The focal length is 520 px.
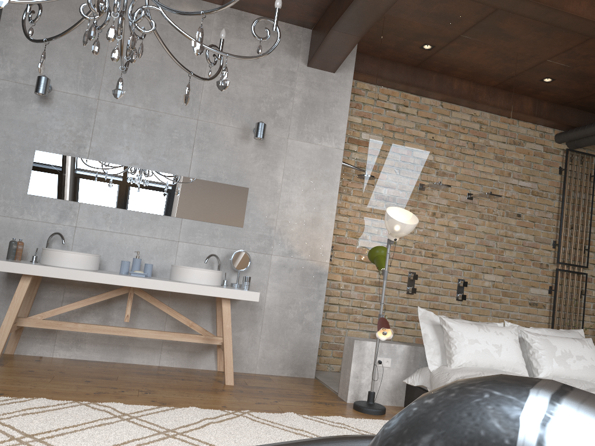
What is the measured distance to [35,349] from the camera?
426cm

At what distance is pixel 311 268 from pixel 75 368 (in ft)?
7.19

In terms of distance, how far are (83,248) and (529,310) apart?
407 cm

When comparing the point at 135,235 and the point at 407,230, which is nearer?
the point at 407,230

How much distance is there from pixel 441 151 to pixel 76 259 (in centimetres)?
323

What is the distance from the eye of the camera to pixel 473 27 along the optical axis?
4.64 metres

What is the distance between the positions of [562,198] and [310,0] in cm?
305

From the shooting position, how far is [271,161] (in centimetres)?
490

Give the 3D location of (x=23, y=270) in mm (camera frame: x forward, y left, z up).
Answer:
(3754, 1996, -349)

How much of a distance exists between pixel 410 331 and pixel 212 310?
1772mm

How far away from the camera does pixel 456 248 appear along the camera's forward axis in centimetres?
467

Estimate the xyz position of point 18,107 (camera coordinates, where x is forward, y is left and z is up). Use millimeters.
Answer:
(4330, 2346, 974)

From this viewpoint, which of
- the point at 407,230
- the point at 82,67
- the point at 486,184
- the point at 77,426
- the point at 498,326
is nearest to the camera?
the point at 77,426

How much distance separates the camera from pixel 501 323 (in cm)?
454

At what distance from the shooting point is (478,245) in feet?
15.5

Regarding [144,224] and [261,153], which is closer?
[144,224]

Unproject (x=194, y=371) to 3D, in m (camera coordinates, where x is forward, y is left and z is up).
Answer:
(4.46, 0.89, -1.29)

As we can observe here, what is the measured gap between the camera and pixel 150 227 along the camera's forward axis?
4563 millimetres

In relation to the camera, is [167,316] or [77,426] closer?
[77,426]

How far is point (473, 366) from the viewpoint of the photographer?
3912 millimetres

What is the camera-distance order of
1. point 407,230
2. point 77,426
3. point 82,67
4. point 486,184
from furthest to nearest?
point 486,184 > point 82,67 > point 407,230 > point 77,426

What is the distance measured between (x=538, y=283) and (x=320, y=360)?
227 centimetres

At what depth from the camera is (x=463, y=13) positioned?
14.6 ft
